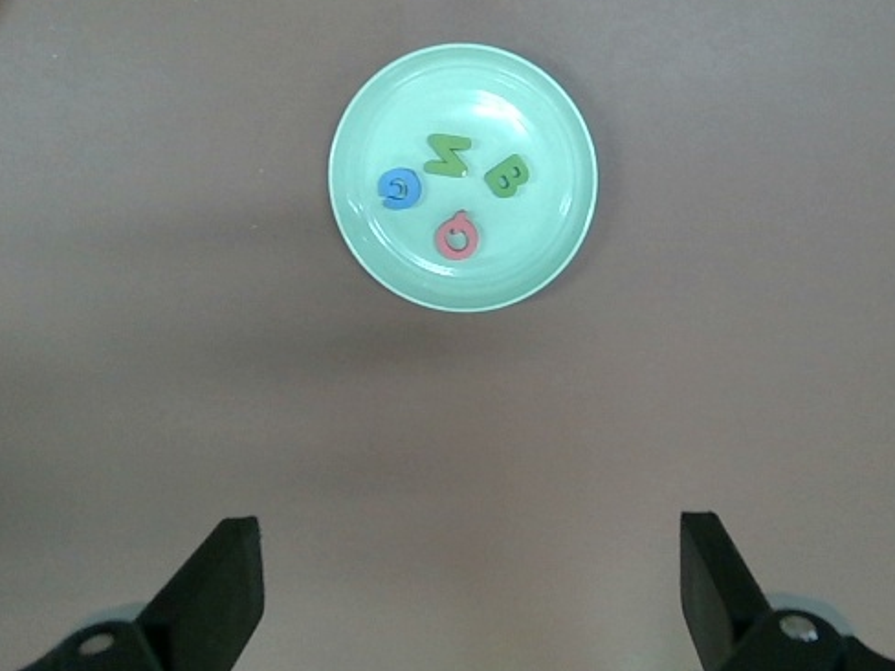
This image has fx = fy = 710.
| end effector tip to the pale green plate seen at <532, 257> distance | 39 cm |
